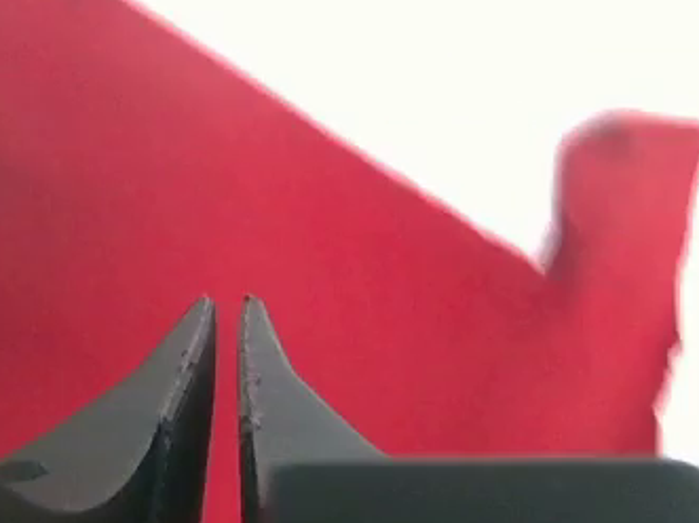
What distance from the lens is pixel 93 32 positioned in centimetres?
26.3

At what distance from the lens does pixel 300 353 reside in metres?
0.359

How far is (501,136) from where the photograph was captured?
413 mm

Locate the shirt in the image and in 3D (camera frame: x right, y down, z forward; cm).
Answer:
(5, 171), at (-11.0, -2.9, 25.5)

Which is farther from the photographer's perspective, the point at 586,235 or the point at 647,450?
the point at 647,450

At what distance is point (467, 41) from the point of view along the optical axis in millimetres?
382

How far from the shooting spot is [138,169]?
0.287 meters

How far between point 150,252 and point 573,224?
26.1 centimetres

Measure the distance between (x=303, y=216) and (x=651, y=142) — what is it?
10.25 inches

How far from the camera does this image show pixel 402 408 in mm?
412

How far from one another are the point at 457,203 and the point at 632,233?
163mm

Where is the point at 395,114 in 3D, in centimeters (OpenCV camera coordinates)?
(1.9, -6.4, 36.2)

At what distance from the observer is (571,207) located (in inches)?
18.33

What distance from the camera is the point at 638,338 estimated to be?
551 millimetres

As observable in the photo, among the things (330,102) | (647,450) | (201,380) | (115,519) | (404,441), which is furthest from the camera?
(647,450)

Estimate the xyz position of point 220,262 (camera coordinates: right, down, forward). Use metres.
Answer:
(-0.050, 0.000, 0.319)

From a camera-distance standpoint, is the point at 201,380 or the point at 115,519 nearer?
the point at 115,519

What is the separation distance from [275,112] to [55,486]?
0.262m
